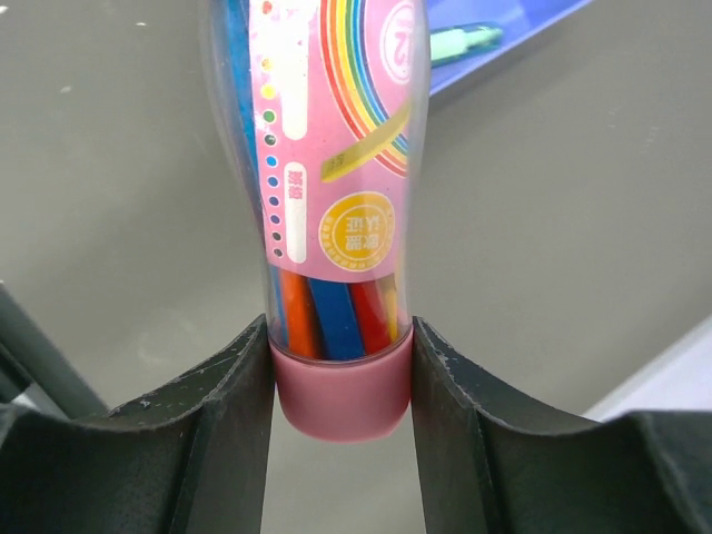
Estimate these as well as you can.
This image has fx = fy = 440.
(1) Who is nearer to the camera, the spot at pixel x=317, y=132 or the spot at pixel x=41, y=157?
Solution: spot at pixel x=317, y=132
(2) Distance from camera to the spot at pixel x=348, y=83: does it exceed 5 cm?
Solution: yes
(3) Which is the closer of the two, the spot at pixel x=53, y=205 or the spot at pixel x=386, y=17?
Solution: spot at pixel x=386, y=17
